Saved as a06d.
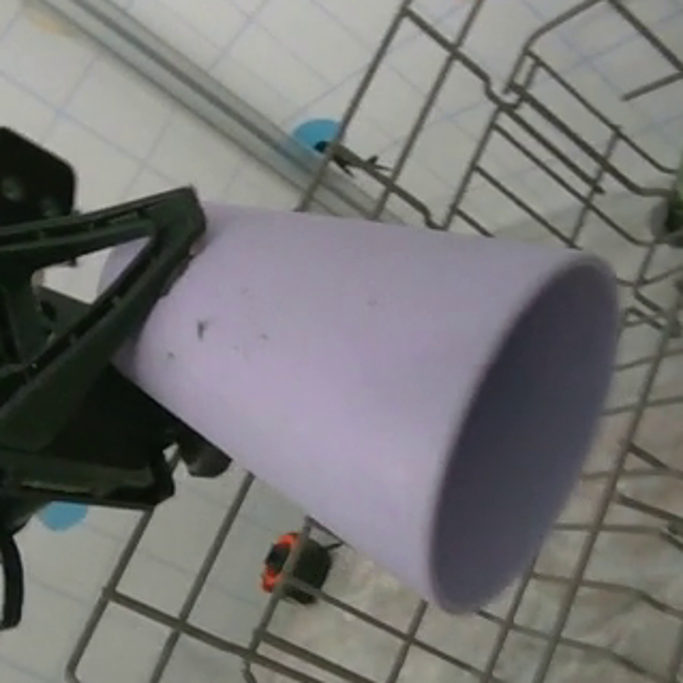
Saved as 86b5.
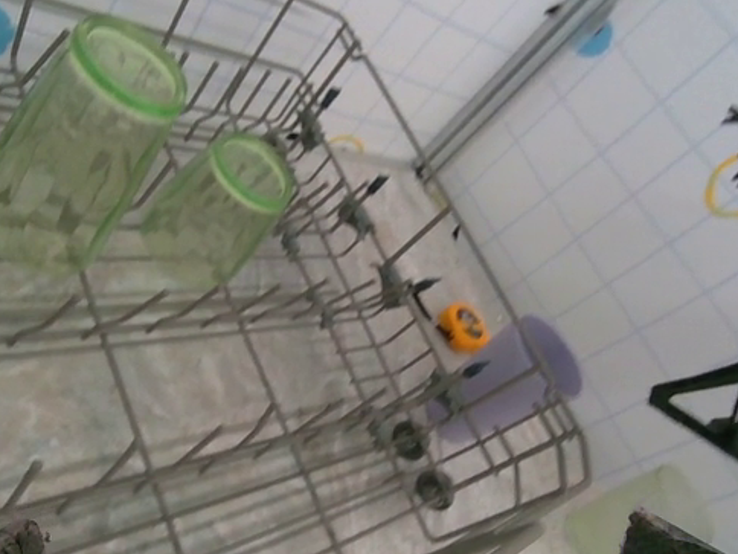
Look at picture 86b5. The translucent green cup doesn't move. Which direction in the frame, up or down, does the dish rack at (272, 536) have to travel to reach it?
up
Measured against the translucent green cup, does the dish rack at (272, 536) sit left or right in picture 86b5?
right
